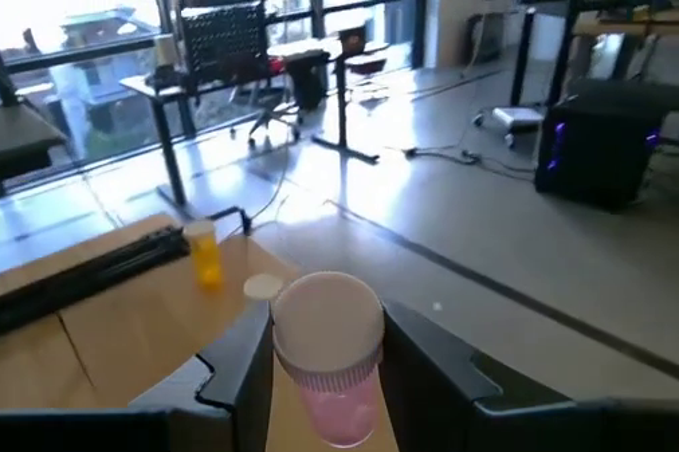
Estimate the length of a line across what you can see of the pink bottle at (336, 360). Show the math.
Physical span ≈ 2.1 cm
Edge pixels: (279, 360), (379, 360)
Apparent span = 379 − 279 = 100 px
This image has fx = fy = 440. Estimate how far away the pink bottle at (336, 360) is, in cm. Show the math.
Depth = focal length × physical span ÷ apparent span = 440 × 2.1 ÷ 100 = 9.2 cm
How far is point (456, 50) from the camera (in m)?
4.884
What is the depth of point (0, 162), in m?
0.861
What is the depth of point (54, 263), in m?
0.736
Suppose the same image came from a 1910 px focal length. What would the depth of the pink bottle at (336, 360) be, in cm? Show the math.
Depth = focal length × physical span ÷ apparent span = 1910 × 2.1 ÷ 100 = 40.1 cm
